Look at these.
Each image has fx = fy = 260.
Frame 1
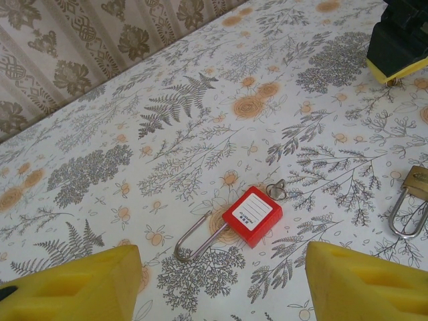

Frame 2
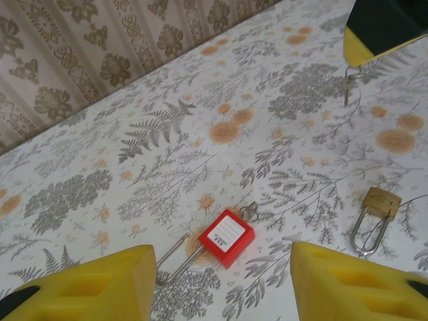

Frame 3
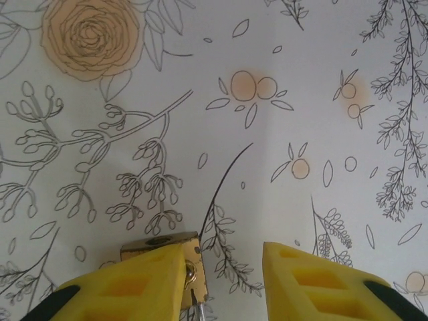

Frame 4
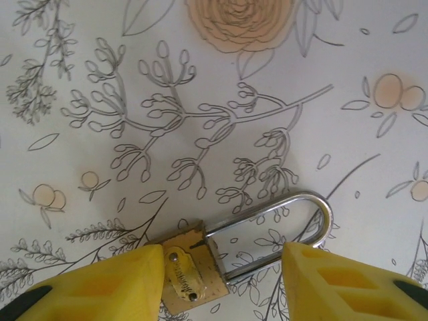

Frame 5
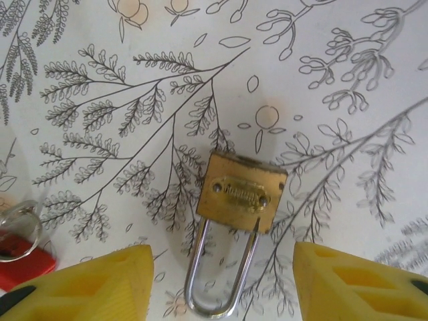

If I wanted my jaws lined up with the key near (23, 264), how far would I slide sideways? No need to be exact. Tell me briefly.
From here, 9 cm left.
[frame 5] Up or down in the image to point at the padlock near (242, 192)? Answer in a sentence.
Camera frame says up.
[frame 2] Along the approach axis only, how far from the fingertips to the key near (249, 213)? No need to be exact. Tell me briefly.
Something like 16 cm.
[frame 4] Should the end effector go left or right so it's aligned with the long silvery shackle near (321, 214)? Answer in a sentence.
Pretty sure it's right.
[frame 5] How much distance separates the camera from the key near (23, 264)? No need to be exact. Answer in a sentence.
It's roughly 11 cm from the lens.
